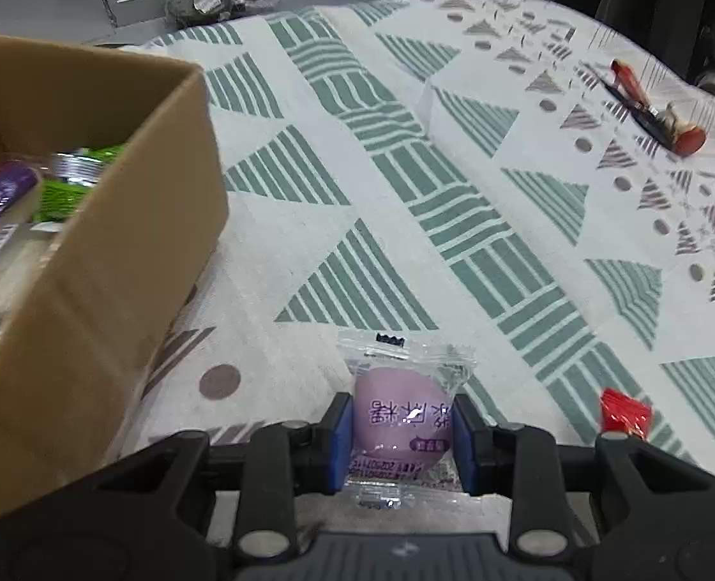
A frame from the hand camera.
- how far away is the pink round snack seen at [403, 414] from the camera in this shot
(1) 2.0 centimetres
(2) 13.5 centimetres
(3) 7.2 centimetres
(4) 3.8 centimetres
- (2)
- how far away is the open cardboard box seen at [90, 262] from the camera in this shot
(1) 1.7 centimetres
(2) 11.3 centimetres
(3) 3.2 centimetres
(4) 6.0 centimetres
- (2)
- how far away is pixel [323, 524] from the camera in this shot
(1) 9.7 centimetres
(2) 16.8 centimetres
- (2)
- how far away is pixel [649, 64] from the camera in this shot
(1) 98.3 centimetres
(2) 21.3 centimetres
(3) 45.8 centimetres
(4) 9.9 centimetres
- (3)
- how far away is pixel [55, 449] from the camera in this shot
(1) 63.3 centimetres
(2) 35.3 centimetres
(3) 11.0 centimetres
(4) 19.7 centimetres
- (3)
- how far away is pixel [444, 260] from the camera in this shot
(1) 38.7 centimetres
(2) 25.7 centimetres
- (2)
